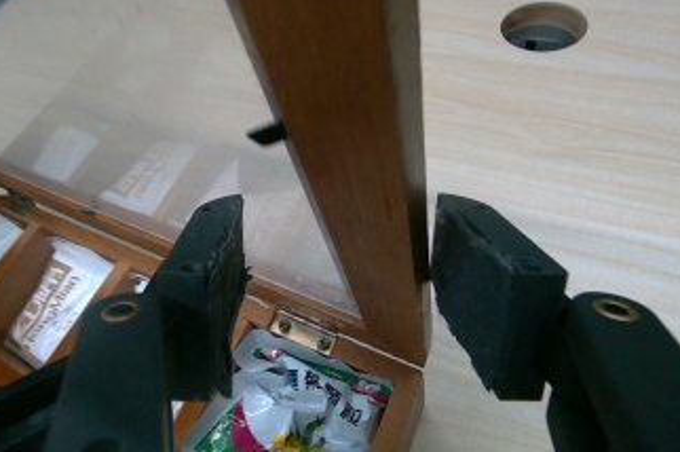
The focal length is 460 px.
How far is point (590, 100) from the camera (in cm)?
25.2
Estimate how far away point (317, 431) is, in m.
0.150
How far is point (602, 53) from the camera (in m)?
0.268
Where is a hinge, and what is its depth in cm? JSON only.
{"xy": [307, 330], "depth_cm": 16.3}
